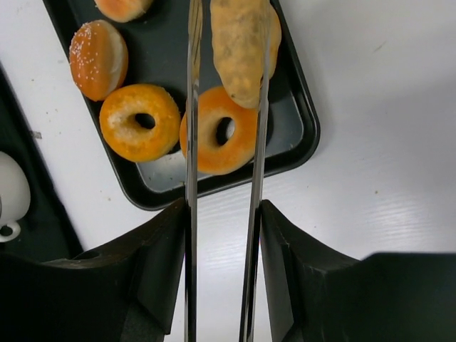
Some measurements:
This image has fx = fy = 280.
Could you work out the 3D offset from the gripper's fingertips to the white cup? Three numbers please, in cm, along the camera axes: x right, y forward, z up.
(-29.0, 22.4, -0.8)

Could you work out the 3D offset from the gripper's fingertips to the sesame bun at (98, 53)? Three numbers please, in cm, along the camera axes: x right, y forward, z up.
(-13.4, 13.5, 13.8)

